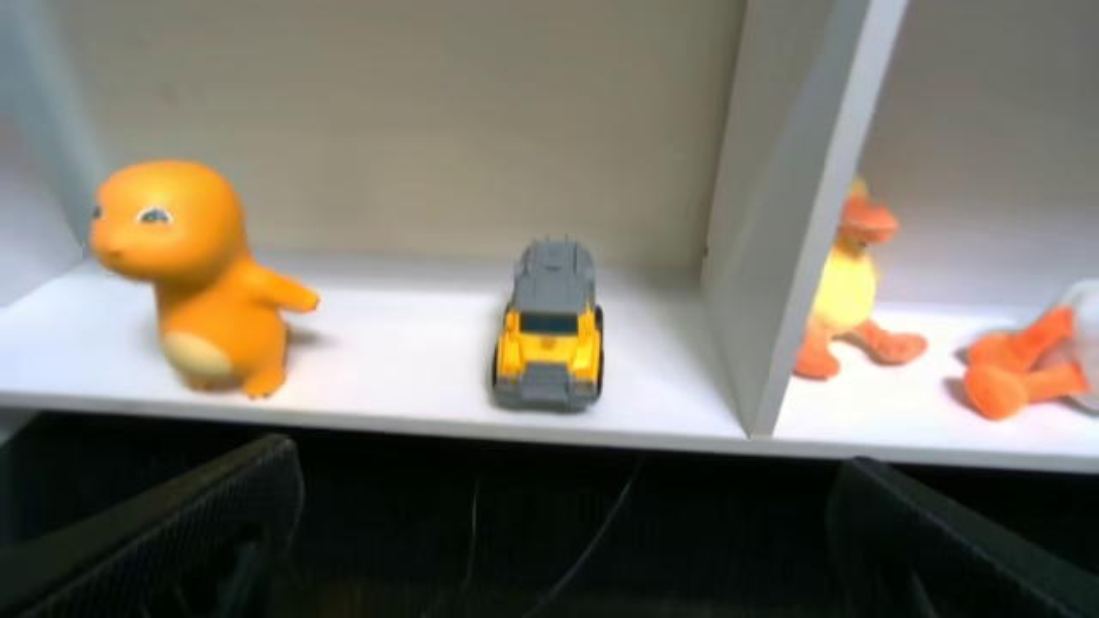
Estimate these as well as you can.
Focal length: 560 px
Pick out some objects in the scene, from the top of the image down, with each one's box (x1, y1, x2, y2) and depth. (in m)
- orange Charmander figurine: [91, 161, 319, 398]; 0.256 m
- yellow duck plush toy: [795, 179, 927, 379]; 0.344 m
- yellow toy truck: [491, 240, 604, 410]; 0.294 m

